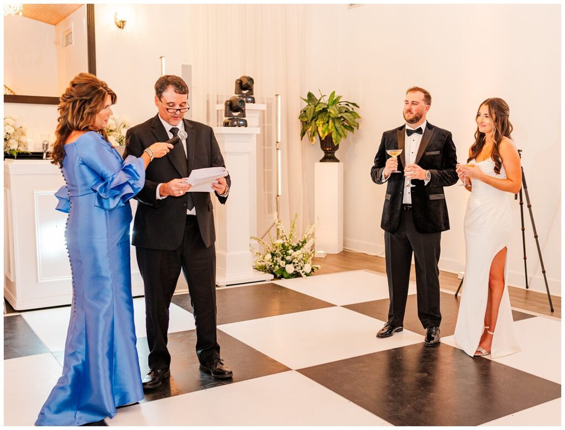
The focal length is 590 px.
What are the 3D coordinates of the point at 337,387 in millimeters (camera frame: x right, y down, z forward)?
(306, 952, 3248)

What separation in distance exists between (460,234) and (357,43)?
9.52 ft

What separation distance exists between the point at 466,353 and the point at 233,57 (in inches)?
182

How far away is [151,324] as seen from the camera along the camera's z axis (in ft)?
10.7

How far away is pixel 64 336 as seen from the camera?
425 centimetres

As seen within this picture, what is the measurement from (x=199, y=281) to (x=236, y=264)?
101 inches

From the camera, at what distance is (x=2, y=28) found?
549 cm

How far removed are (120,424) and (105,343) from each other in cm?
39

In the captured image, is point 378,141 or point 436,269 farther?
point 378,141

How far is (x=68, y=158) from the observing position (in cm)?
276

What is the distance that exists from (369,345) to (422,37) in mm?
4120

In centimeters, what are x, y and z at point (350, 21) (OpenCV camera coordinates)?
(89, -255, 775)

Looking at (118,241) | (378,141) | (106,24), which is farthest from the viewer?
(378,141)

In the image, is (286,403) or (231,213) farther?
(231,213)

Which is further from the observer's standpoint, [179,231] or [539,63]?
[539,63]

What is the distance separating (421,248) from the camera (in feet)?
13.0

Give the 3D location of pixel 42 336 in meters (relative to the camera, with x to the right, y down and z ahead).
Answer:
(-1.73, 0.87, 4.25)

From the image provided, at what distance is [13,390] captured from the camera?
3246 millimetres

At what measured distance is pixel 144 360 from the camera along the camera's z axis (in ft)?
12.1

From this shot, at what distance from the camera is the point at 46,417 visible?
275 centimetres

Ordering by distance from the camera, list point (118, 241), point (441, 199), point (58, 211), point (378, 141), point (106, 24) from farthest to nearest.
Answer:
1. point (378, 141)
2. point (106, 24)
3. point (58, 211)
4. point (441, 199)
5. point (118, 241)

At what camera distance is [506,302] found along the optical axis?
12.4 ft

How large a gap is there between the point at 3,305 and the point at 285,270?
2664mm
